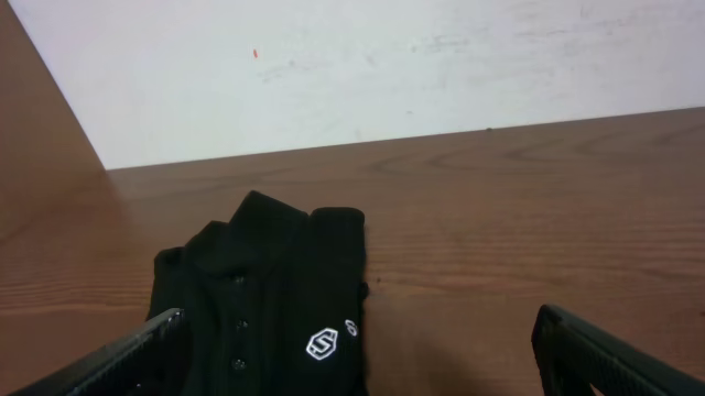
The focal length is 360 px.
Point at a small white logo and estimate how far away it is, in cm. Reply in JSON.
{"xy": [322, 342], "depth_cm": 24.3}
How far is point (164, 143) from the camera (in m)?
0.650
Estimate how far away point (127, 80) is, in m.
0.594
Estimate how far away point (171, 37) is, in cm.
55.4
